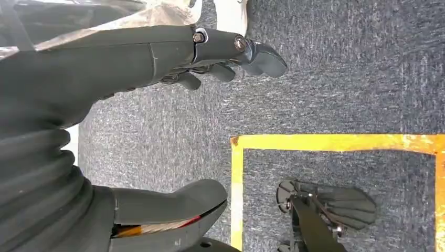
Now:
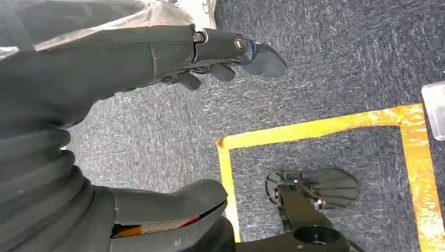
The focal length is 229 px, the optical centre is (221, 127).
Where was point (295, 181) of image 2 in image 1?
[310, 194]
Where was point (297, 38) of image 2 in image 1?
[334, 43]
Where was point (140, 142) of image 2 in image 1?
[153, 126]
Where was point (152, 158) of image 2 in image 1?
[163, 144]
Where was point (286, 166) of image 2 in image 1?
[301, 176]
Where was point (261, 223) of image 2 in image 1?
[265, 229]
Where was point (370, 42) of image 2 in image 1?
[417, 59]
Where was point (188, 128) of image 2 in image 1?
[203, 120]
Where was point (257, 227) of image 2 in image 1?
[261, 231]
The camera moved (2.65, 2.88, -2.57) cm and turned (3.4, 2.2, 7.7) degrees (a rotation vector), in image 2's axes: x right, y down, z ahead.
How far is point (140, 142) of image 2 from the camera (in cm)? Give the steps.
Match in image 1: (153, 126)
Lens distortion: small
With the camera's turn undone = (153, 126) rotated by (-3.4, -2.2, -7.7) degrees = (145, 149)
Parallax in y = 149 − 142 = 7 px, too small to triangulate
Depth ≈ 95.2 cm
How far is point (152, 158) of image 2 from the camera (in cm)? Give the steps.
Match in image 1: (163, 144)
Lens distortion: small
With the camera's turn undone = (163, 144) rotated by (-3.4, -2.2, -7.7) degrees = (157, 166)
Parallax in y = 166 − 158 = 8 px, too small to triangulate
Depth ≈ 91.1 cm
